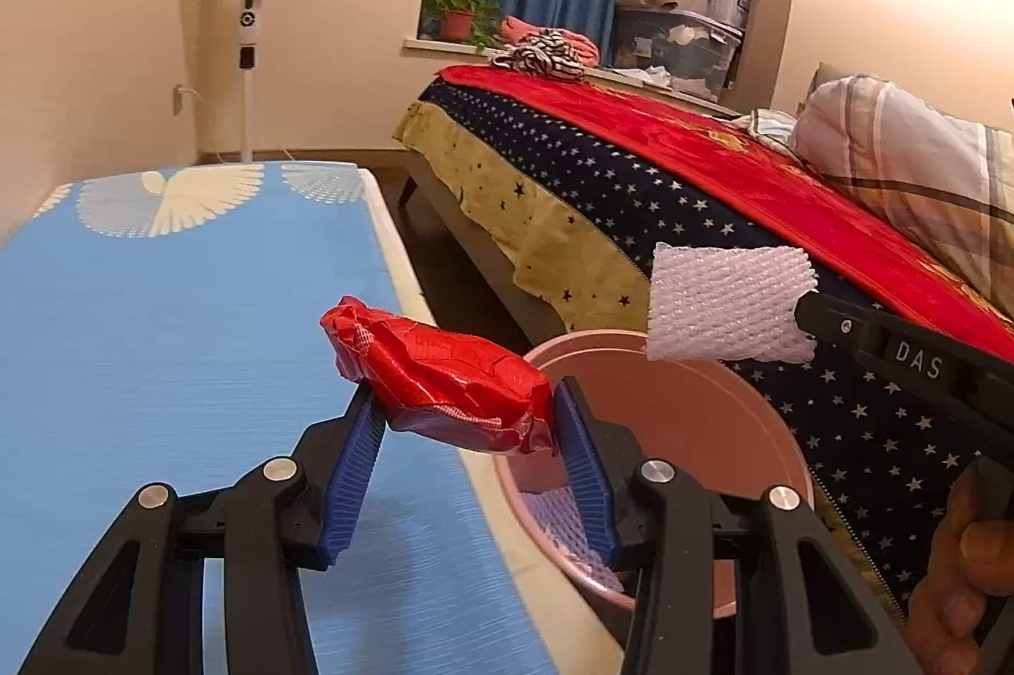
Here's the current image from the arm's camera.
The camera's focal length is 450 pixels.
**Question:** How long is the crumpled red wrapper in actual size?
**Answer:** ~58 mm

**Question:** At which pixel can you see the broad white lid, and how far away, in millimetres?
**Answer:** can't see any broad white lid

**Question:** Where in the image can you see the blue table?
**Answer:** 111,353

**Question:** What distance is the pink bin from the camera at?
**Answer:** ~339 mm

